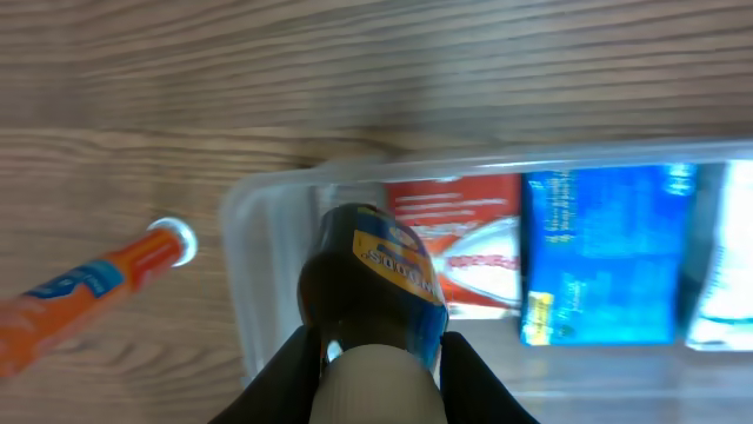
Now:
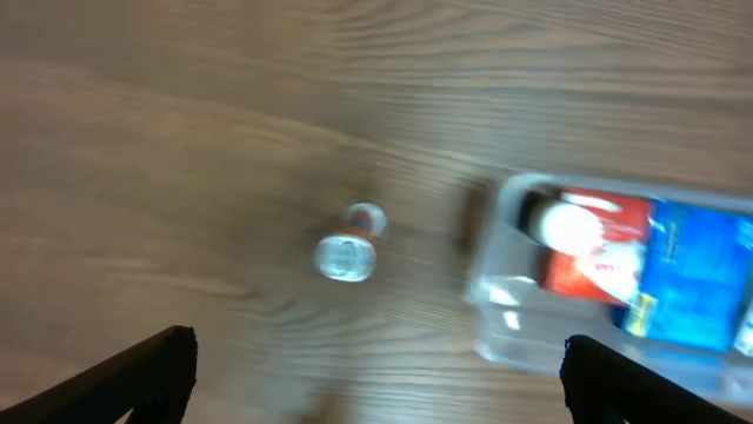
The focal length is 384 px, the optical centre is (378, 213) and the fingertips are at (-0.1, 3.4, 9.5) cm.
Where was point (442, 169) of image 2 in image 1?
[251, 154]
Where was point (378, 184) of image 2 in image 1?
[176, 189]
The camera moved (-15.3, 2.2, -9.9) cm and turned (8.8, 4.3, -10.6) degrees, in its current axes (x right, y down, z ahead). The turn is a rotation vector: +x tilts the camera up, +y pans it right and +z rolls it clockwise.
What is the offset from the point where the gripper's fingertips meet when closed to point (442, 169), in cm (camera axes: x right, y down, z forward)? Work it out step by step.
In image 1: (251, 154)
Lens distortion: small
With the camera's turn undone = (251, 154) rotated by (-8.8, -4.3, 10.6) degrees = (229, 187)
Disparity in x = 229 - 442 = -213 px
Pixels from centre = 229 - 378 = -149 px
Depth = (focal length * move right - pixels from centre * move ahead) / disparity = (384 * (-15.3) - (-149) * (-9.9)) / (-213) = (-5875.2 - 1475.1) / (-213) = -7350.3 / (-213) = 34.5 cm
Right of the camera = (x - centre x) * depth / focal length = (442 - 378) * 34.5 / 384 = 5.8 cm
Down from the camera = (y - centre y) * depth / focal length = (169 - 213) * 34.5 / 384 = -4.0 cm
Offset = (right, down, depth) - fingertips = (5.8, -4.0, 34.5) - (-0.1, 3.4, 9.5) = (5.9, -7.4, 25.0) cm
Is that point where the fingertips would close? no
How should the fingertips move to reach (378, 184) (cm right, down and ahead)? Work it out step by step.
In image 1: (176, 189)
Lens distortion: small
With the camera's turn undone = (176, 189) rotated by (-8.8, -4.3, 10.6) degrees = (142, 207)
Disparity in x = 142 - 378 = -236 px
Pixels from centre = 142 - 378 = -236 px
Depth = (focal length * move right - pixels from centre * move ahead) / disparity = (384 * (-15.3) - (-236) * (-9.9)) / (-236) = (-5875.2 - 2336.4) / (-236) = -8211.6 / (-236) = 34.8 cm
Right of the camera = (x - centre x) * depth / focal length = (378 - 378) * 34.8 / 384 = 0.0 cm
Down from the camera = (y - centre y) * depth / focal length = (184 - 213) * 34.8 / 384 = -2.6 cm
Offset = (right, down, depth) - fingertips = (0.0, -2.6, 34.8) - (-0.1, 3.4, 9.5) = (0.1, -6.0, 25.3) cm
Is that point where the fingertips would close? no
